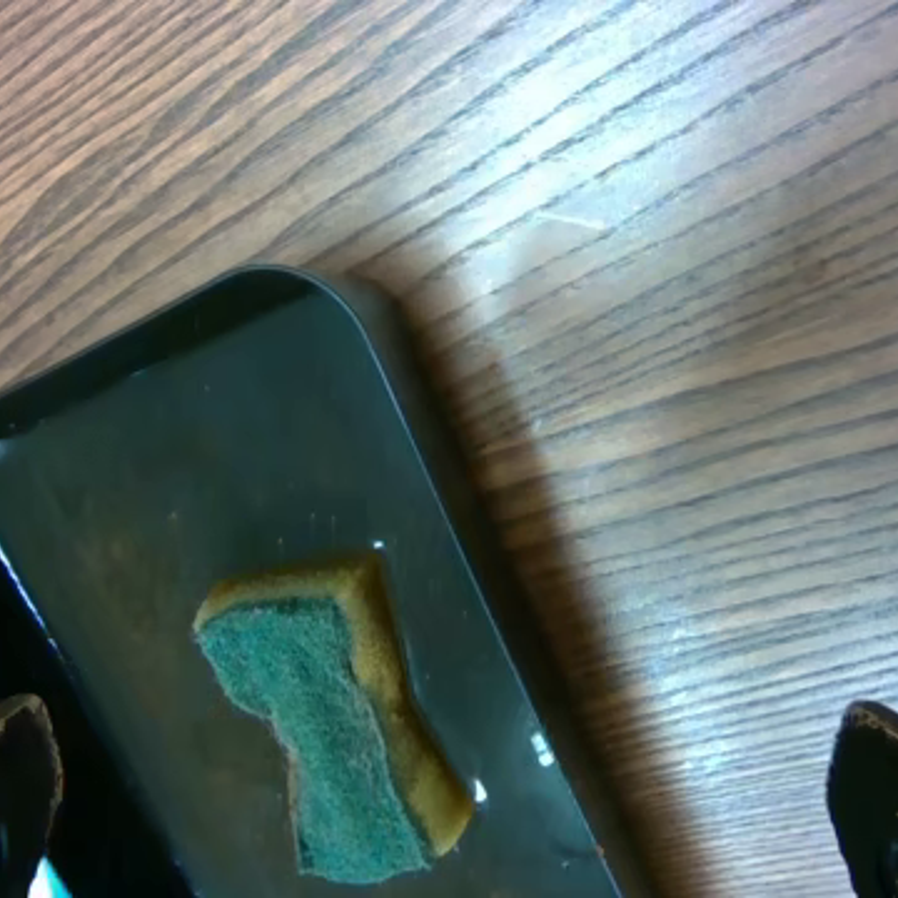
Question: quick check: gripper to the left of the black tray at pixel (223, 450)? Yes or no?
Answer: No.

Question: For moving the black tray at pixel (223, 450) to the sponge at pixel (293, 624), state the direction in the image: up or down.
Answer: Down.

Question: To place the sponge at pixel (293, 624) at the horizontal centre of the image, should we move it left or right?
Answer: Right.

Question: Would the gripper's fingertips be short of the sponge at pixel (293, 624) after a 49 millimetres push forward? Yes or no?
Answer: Yes.

